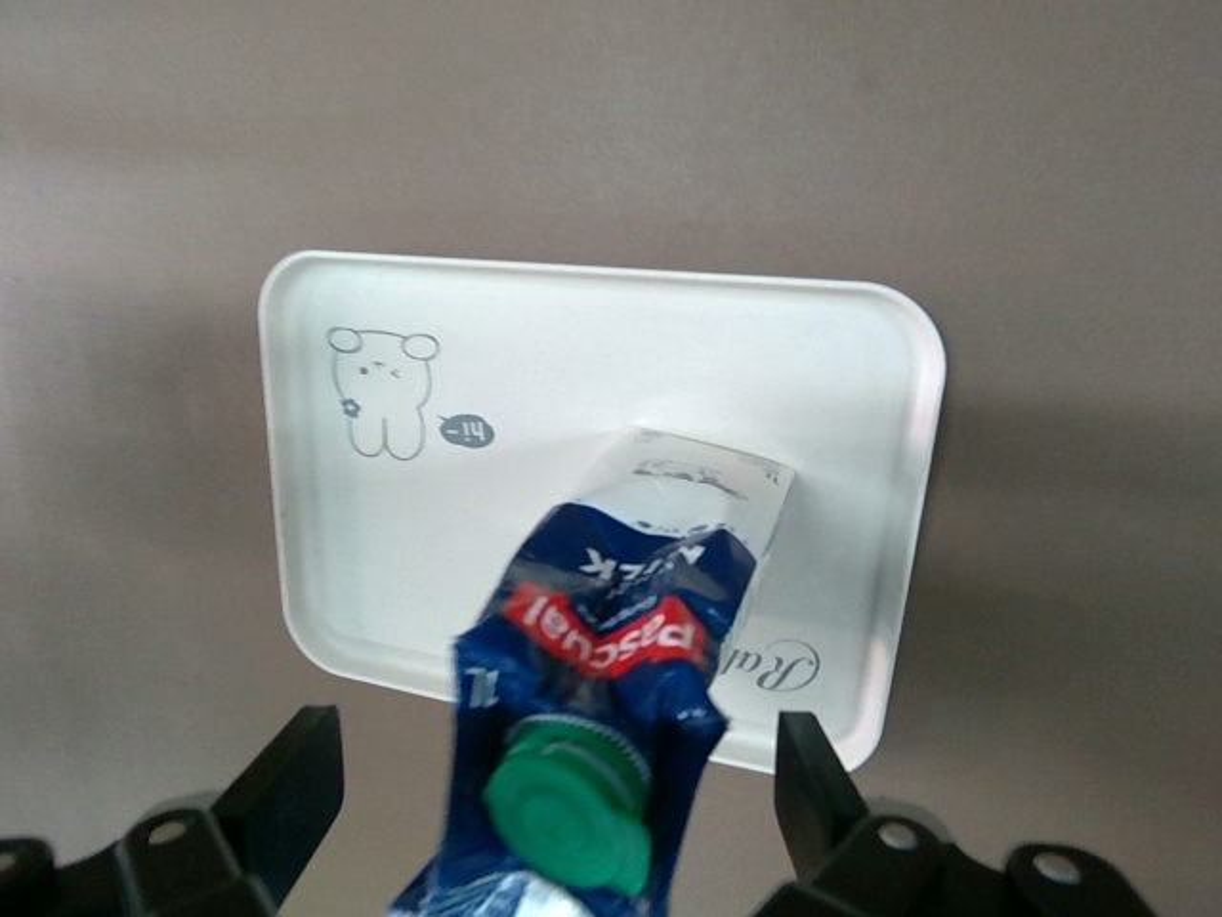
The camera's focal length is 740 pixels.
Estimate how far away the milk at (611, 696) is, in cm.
15.0
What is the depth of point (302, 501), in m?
0.394
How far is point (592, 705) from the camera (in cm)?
14.7
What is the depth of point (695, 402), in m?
0.320
